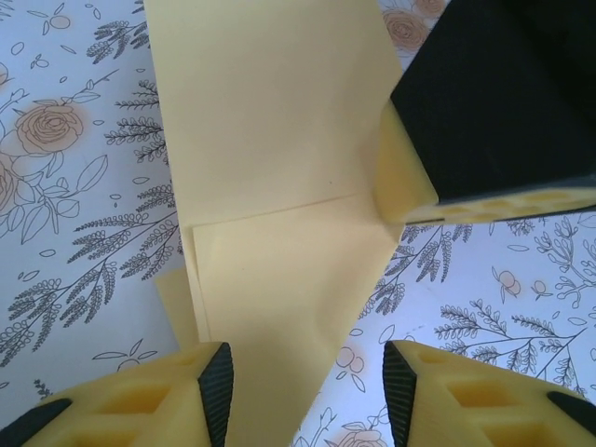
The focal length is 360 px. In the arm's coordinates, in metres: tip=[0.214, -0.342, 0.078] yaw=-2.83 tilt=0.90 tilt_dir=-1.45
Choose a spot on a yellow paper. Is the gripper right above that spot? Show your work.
Yellow paper: pixel (172, 284)
Where the gripper would land: (282, 365)
Error right in the image ≈ -0.043 m
Error up in the image ≈ 0.033 m
Image right, in the arm's axes = (cos(yaw), sin(yaw)) = (cos(-2.83), sin(-2.83)) = (-0.952, -0.307)
Image up, in the arm's axes = (-sin(yaw), cos(yaw)) = (0.307, -0.952)
Move = error right × image right + error up × image up = -0.043 × (-0.952, -0.307) + 0.033 × (0.307, -0.952) = (0.051, -0.018) m
New position = tip + move = (0.214, -0.342) + (0.051, -0.018) = (0.265, -0.360) m
Length of the move = √(0.051² + (-0.018)²) = 0.054 m
Lined up (within 0.02 m)? 0.054 ≥ 0.02, so no
